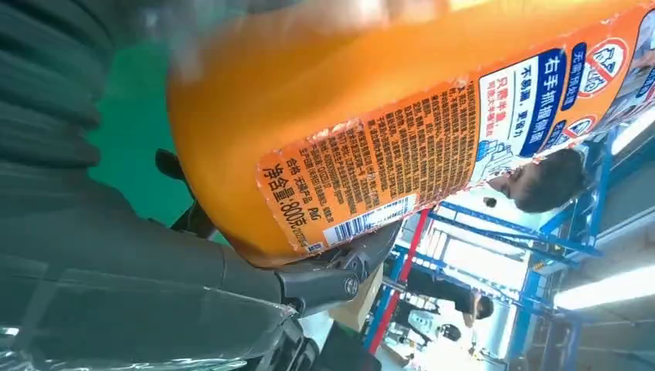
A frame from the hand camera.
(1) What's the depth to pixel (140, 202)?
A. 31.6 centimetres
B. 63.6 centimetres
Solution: A
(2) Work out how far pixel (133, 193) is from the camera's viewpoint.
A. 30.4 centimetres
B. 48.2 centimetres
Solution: A
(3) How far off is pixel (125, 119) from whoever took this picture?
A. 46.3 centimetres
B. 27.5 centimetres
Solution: B
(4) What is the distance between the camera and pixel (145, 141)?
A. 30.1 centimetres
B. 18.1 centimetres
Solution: A
